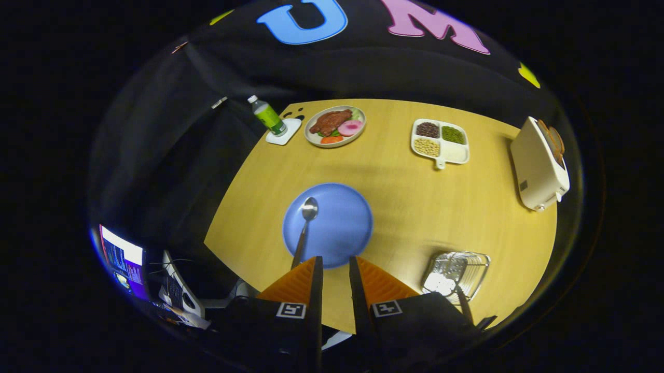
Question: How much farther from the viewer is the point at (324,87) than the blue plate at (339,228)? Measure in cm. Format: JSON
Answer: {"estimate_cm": 24.7}

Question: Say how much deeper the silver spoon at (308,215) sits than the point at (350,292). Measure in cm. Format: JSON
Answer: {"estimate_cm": 10.2}

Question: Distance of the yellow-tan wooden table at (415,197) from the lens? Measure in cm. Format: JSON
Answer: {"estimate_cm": 34.6}

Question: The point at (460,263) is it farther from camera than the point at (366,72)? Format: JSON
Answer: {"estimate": false}

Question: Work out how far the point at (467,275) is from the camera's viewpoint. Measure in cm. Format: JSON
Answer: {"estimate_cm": 20.4}

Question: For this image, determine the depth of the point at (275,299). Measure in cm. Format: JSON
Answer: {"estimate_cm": 7.6}

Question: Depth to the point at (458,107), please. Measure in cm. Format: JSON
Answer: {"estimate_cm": 43.8}

